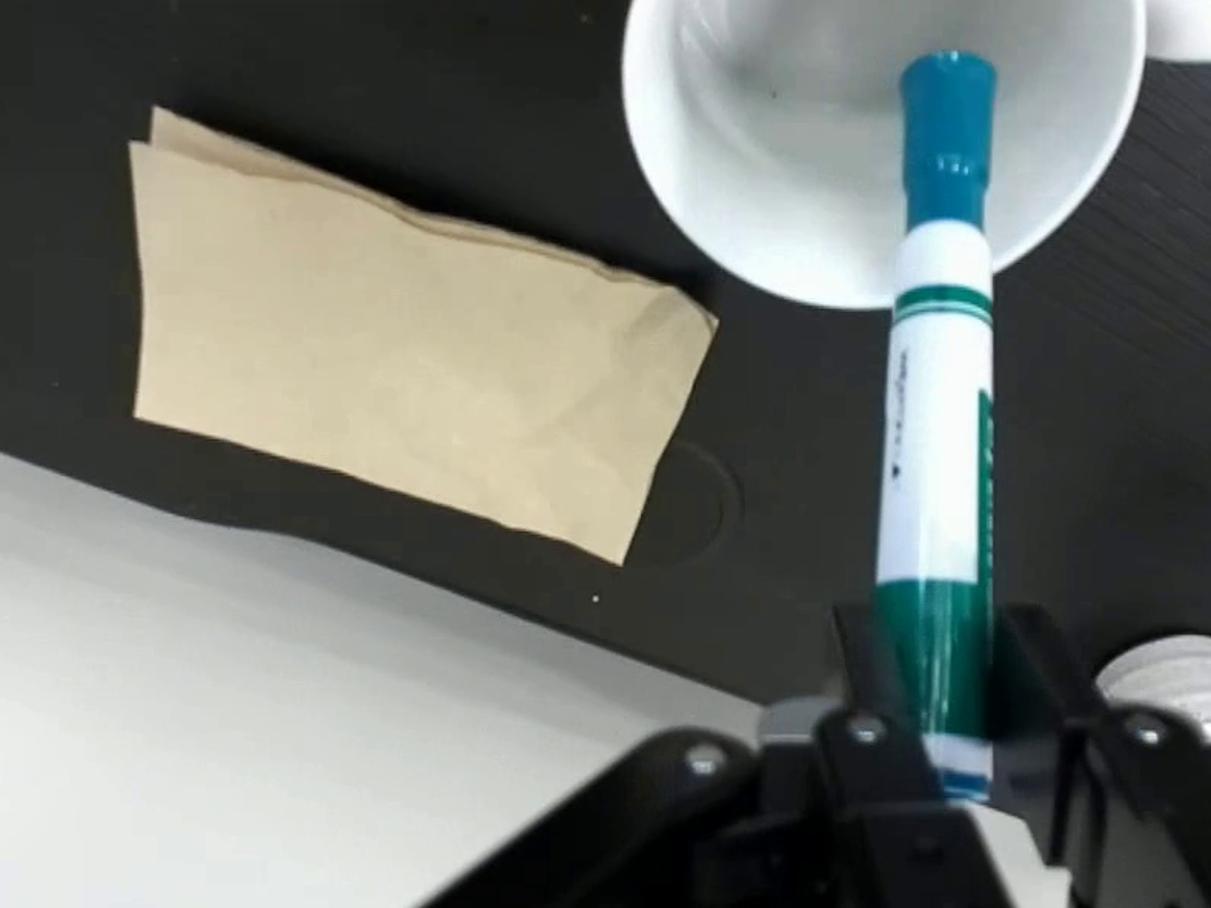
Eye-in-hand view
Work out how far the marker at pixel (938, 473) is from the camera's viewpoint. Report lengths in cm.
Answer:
16.9cm
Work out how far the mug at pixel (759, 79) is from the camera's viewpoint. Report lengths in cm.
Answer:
27.7cm
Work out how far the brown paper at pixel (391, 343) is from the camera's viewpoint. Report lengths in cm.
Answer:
34.1cm
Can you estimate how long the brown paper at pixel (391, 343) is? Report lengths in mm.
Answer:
161mm
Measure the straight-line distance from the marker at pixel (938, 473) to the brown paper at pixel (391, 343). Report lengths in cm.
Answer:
22.4cm
